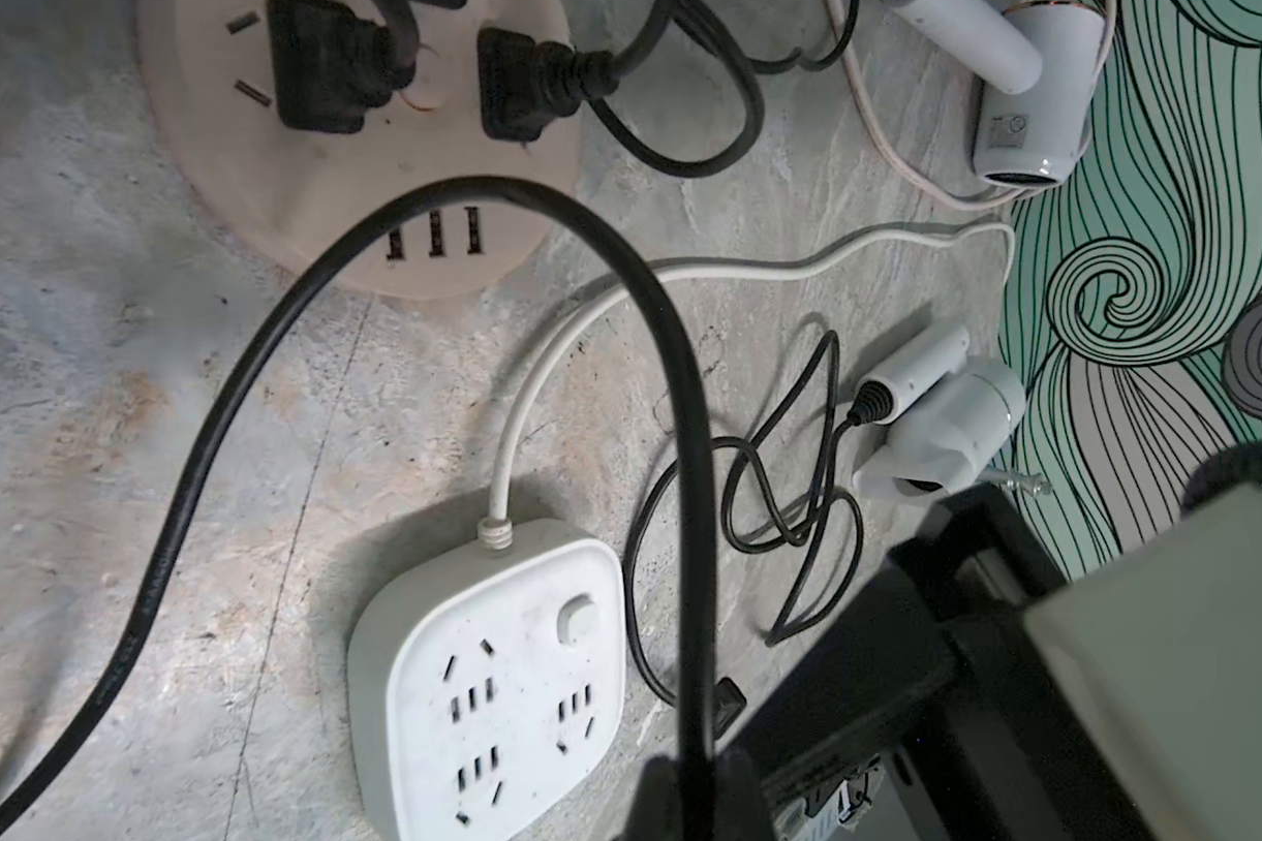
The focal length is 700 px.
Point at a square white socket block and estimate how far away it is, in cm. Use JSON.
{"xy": [486, 659], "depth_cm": 22.9}
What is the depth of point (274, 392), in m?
0.195
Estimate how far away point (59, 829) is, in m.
0.173
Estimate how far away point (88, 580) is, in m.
0.170
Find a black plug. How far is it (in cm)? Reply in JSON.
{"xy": [341, 78], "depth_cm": 15.1}
